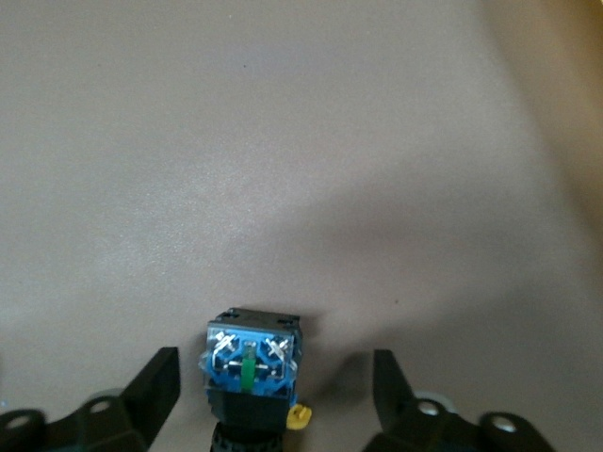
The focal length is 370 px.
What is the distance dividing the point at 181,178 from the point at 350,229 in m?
0.080

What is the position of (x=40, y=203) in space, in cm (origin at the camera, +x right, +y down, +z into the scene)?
(-12.8, -1.1, 17.5)

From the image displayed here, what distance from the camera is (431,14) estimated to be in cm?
15.2

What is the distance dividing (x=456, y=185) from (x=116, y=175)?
0.503 ft

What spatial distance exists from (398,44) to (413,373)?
14.1 centimetres

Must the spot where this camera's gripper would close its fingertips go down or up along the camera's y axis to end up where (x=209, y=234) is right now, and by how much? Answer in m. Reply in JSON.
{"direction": "up", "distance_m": 0.057}

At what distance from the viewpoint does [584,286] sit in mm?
149

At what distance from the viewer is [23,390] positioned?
178 mm

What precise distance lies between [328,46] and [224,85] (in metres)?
0.049

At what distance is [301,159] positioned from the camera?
0.160 metres

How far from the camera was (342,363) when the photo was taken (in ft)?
0.528

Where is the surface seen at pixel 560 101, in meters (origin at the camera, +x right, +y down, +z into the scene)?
(0.103, -0.051, 0.146)

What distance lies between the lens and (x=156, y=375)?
12.8cm

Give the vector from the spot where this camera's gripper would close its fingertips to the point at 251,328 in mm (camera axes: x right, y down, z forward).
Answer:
(-9, -22, -27)

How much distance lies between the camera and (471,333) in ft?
0.507

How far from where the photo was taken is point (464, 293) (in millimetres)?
154

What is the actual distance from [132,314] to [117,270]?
0.022 m

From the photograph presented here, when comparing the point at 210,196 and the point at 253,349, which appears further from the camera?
the point at 210,196

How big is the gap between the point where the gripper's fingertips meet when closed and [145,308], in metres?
0.067

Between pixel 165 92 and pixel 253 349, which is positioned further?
pixel 165 92

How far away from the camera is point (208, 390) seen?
0.453 ft

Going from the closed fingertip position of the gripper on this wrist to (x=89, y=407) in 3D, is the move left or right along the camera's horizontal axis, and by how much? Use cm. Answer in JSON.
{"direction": "left", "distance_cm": 5.2}

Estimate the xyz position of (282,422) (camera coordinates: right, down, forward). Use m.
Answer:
(-0.008, 0.073, 0.136)

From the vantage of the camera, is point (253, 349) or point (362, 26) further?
point (362, 26)

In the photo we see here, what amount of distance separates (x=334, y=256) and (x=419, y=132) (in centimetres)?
6.4
